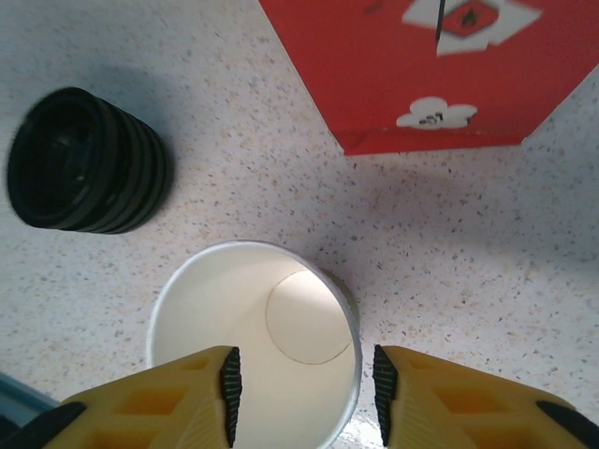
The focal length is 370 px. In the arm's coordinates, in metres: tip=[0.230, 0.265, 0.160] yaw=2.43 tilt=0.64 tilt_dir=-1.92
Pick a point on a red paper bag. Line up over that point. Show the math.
Red paper bag: at (421, 65)
Going straight down, the gripper lands at: (365, 311)
Offset right in the image ≈ 0.035 m
Offset up in the image ≈ 0.099 m
Image right, in the arm's axes = (cos(yaw), sin(yaw)) = (cos(2.43), sin(2.43)) = (-0.757, 0.653)
Image up, in the arm's axes = (-sin(yaw), cos(yaw)) = (-0.653, -0.757)
Move = offset right × image right + offset up × image up = 0.035 × (-0.757, 0.653) + 0.099 × (-0.653, -0.757) = (-0.091, -0.052) m
New position = tip + move = (0.230, 0.265) + (-0.091, -0.052) = (0.139, 0.213) m
Length of the move = √((-0.091)² + (-0.052)²) = 0.105 m
Lined up before the move (within 0.02 m)? 0.105 ≥ 0.02, so no
